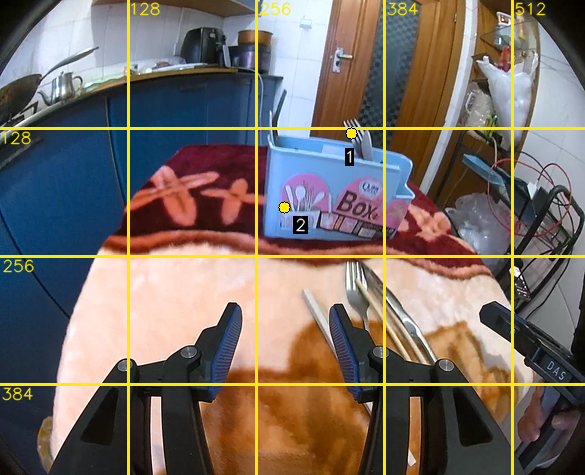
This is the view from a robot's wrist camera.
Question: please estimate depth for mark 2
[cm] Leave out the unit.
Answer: 24.1

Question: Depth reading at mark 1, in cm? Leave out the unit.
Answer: 25.3

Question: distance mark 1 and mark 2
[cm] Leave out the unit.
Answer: 13.4

